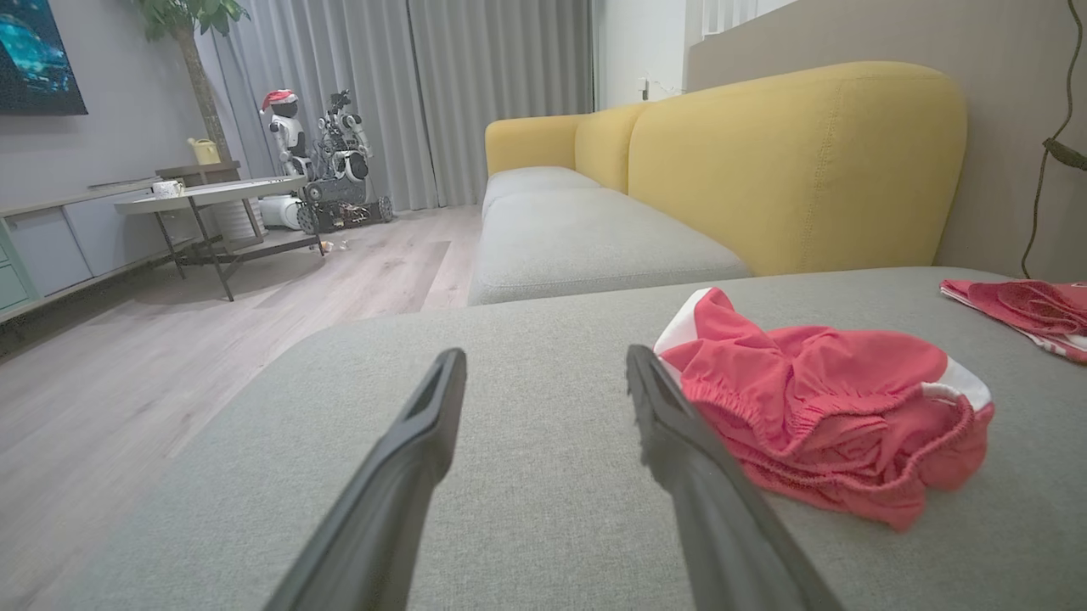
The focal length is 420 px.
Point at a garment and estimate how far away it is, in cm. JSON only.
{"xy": [816, 400], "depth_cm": 25.8}
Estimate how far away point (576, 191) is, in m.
1.620
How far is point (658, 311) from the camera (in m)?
0.502
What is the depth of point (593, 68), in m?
3.426
